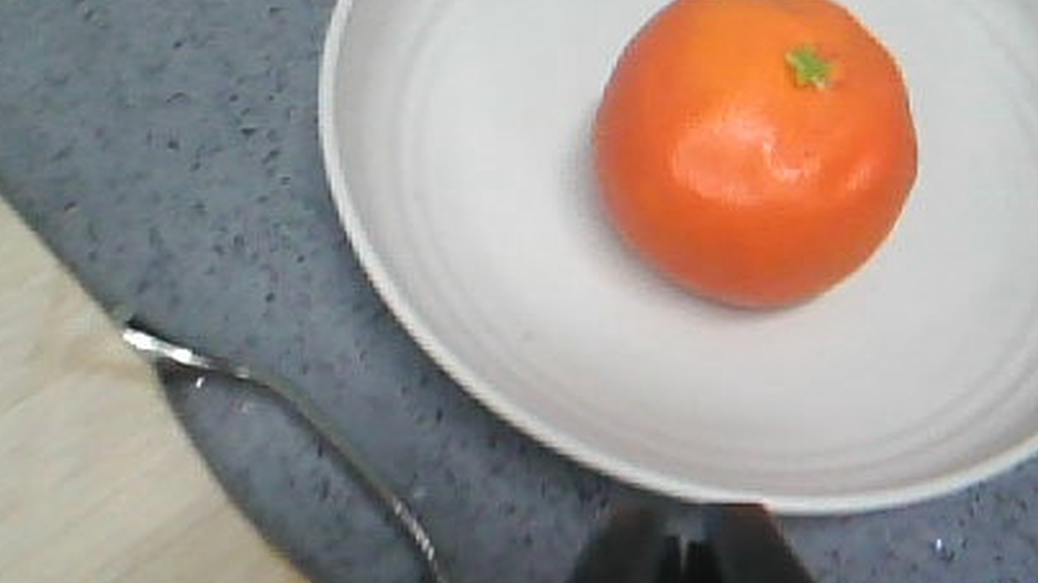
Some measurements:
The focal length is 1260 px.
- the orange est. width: 68 mm
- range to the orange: 252 mm
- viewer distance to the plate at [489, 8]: 319 mm
